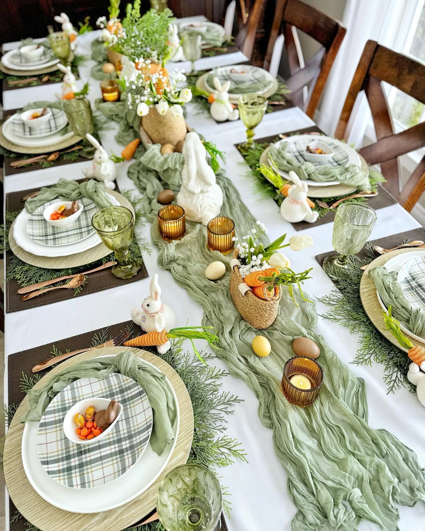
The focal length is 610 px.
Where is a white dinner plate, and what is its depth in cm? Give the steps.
Pixel: (100, 493)
Opposite edges: (31, 484), (165, 466)
Span in the image = √((165 − 31)² + (484 − 466)²) = 135 px
Real span ≈ 24.0 cm
Distance = focal length × real span ÷ span in the image = 610 × 24.0 ÷ 135 = 108.4 cm
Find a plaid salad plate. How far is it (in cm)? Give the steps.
Pixel: (108, 447)
Opposite edges: (48, 473), (145, 391)
Span in the image = √((145 − 48)² + (473 − 391)²) = 127 px
Real span ≈ 23.2 cm
Distance = focal length × real span ÷ span in the image = 610 × 23.2 ÷ 127 = 111.4 cm
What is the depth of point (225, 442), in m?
1.172
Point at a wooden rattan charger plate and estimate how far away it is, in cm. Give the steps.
Pixel: (71, 258)
Opposite edges: (26, 262), (134, 214)
Span in the image = √((134 − 26)² + (262 − 214)²) = 118 px
Real span ≈ 28.8 cm
Distance = focal length × real span ÷ span in the image = 610 × 28.8 ÷ 118 = 148.9 cm
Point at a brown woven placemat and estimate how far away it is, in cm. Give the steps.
Pixel: (329, 216)
Opposite edges: (259, 138), (376, 209)
Span in the image = √((376 − 259)² + (209 − 138)²) = 137 px
Real span ≈ 37.2 cm
Distance = focal length × real span ÷ span in the image = 610 × 37.2 ÷ 137 = 165.6 cm
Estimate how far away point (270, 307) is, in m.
1.284
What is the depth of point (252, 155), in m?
1.847
